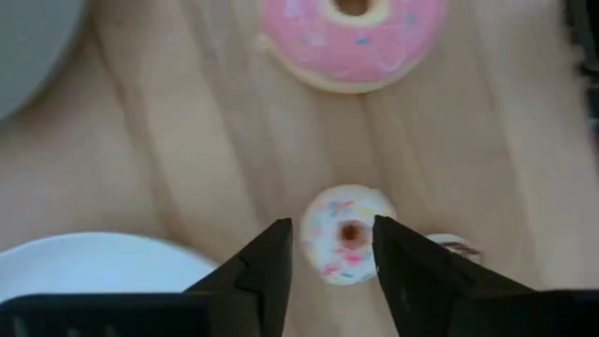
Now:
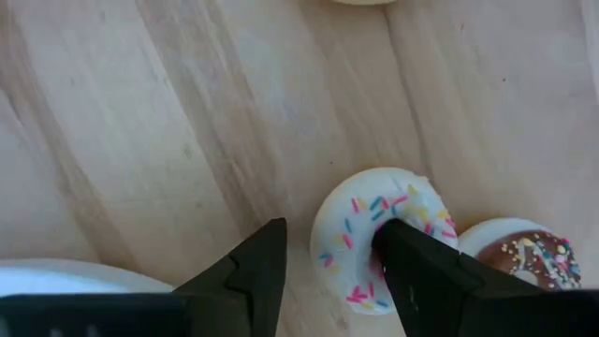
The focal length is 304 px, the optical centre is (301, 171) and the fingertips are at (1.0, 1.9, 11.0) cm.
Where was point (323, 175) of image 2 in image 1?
[312, 187]
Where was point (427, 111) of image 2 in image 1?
[385, 153]
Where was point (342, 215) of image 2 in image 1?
[322, 212]
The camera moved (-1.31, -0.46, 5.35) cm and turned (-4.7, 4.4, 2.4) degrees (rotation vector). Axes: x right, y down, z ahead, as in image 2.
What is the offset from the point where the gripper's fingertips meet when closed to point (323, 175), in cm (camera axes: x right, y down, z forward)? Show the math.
In image 1: (312, 187)
Lens distortion: small
With the camera's turn undone = (312, 187) rotated by (4.7, -4.4, -2.4) degrees = (289, 162)
Disparity in x = 289 - 323 = -34 px
Pixels from centre = 289 - 301 = -12 px
Depth = (focal length · move right - pixels from centre · move ahead) / disparity = (304 · (-1.31) - (-12) · 5.35) / (-34) = (-398.24 - (-64.2)) / (-34) = -334.04 / (-34) = 9.8 cm
Right of the camera = (x - centre x) · depth / focal length = (323 - 301) · 9.8 / 304 = 0.7 cm
Down from the camera = (y - centre y) · depth / focal length = (175 - 171) · 9.8 / 304 = 0.1 cm
Offset = (right, down, depth) - fingertips = (0.7, 0.1, 9.8) - (1.0, 1.9, 11.0) = (-0.3, -1.8, -1.2) cm
Is that point where the fingertips would close? no
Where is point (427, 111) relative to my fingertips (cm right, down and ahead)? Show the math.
In image 1: (385, 153)
Lens distortion: small
With the camera's turn undone = (385, 153) rotated by (4.7, -4.4, -2.4) degrees = (360, 125)
Disparity in x = 360 - 427 = -67 px
Pixels from centre = 360 - 301 = 59 px
Depth = (focal length · move right - pixels from centre · move ahead) / disparity = (304 · (-1.31) - 59 · 5.35) / (-67) = (-398.24 - 315.65) / (-67) = -713.89 / (-67) = 10.7 cm
Right of the camera = (x - centre x) · depth / focal length = (427 - 301) · 10.7 / 304 = 4.4 cm
Down from the camera = (y - centre y) · depth / focal length = (111 - 171) · 10.7 / 304 = -2.1 cm
Offset = (right, down, depth) - fingertips = (4.4, -2.1, 10.7) - (1.0, 1.9, 11.0) = (3.4, -4.0, -0.3) cm
Is that point where the fingertips would close? no
